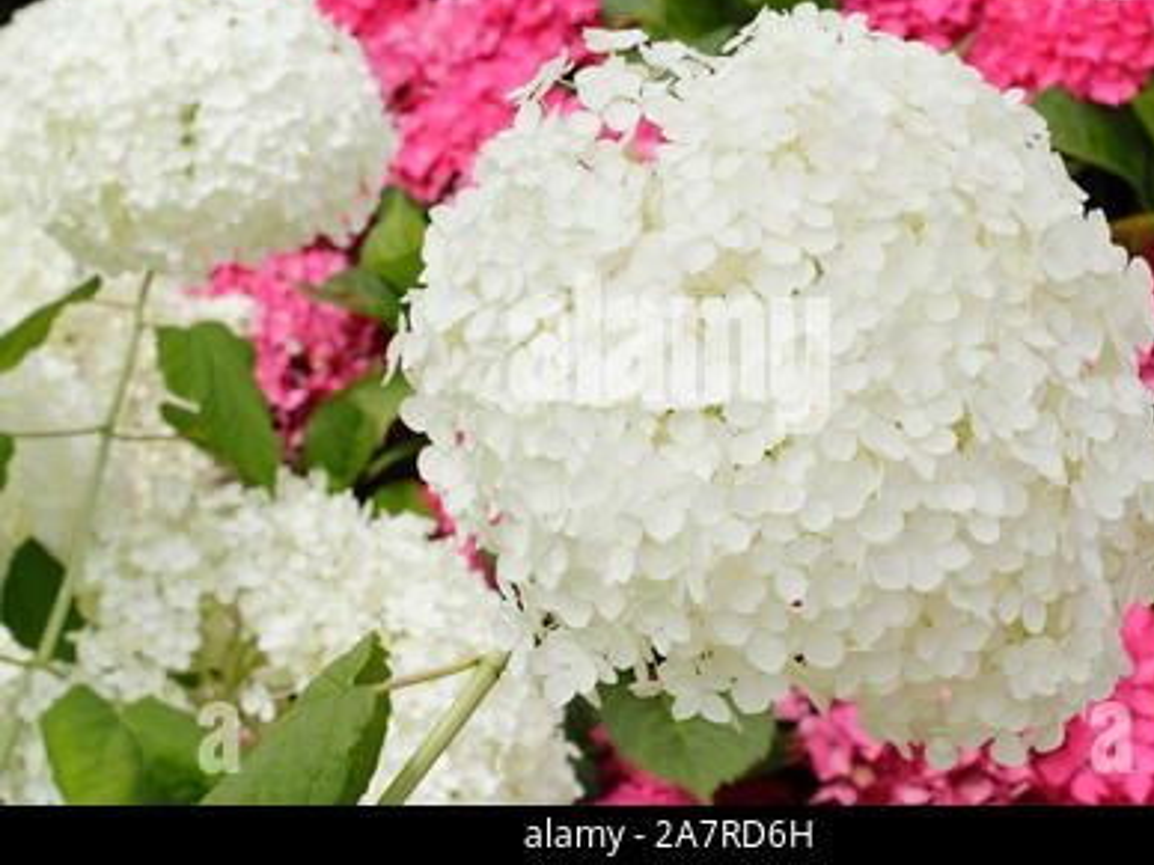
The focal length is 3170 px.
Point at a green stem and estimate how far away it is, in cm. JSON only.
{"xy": [447, 729], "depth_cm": 92.2}
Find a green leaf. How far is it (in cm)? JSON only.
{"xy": [319, 741], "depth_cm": 91.9}
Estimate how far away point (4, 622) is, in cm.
132.4
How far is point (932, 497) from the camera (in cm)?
84.1
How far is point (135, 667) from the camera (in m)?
1.29
